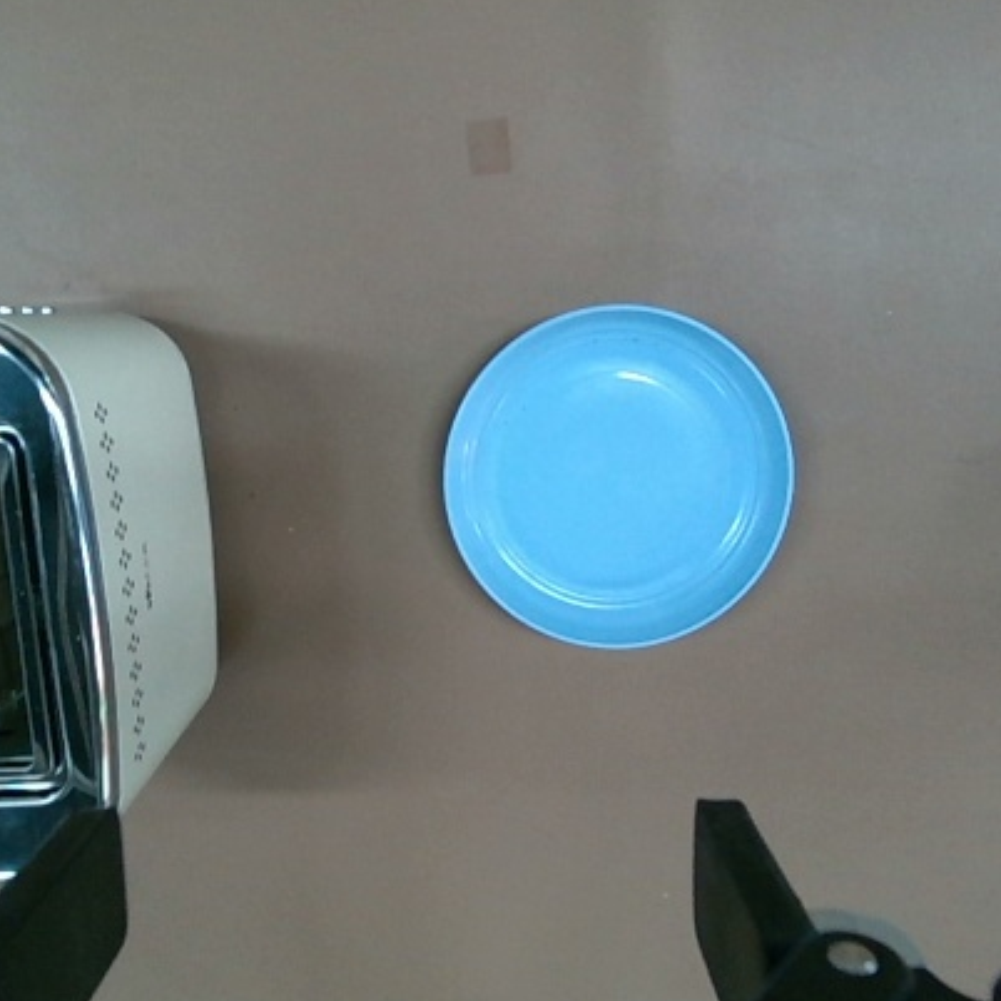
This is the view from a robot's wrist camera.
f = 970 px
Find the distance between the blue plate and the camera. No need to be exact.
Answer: 56 cm
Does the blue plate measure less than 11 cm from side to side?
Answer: no
